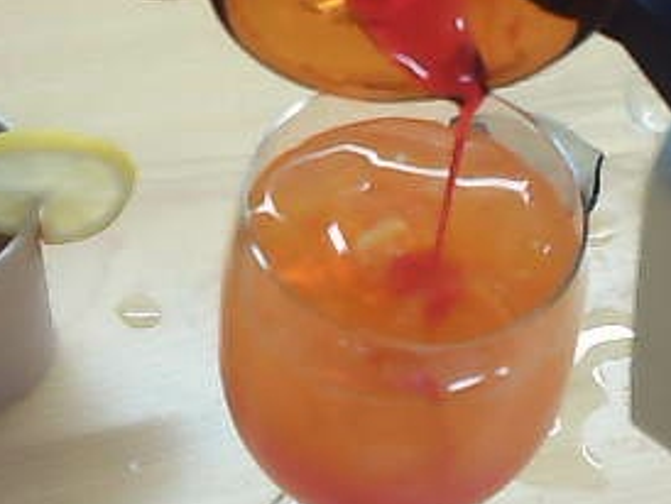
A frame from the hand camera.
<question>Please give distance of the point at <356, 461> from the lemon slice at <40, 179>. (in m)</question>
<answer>0.157 meters</answer>
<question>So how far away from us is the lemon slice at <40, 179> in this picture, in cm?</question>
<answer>32.6 centimeters</answer>
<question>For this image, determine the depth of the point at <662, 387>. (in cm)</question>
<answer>12.2 centimeters</answer>
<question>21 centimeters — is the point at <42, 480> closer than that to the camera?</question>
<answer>no</answer>
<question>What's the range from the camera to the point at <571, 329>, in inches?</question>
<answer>8.5 inches</answer>
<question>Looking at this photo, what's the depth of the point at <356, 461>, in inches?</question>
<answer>8.4 inches</answer>
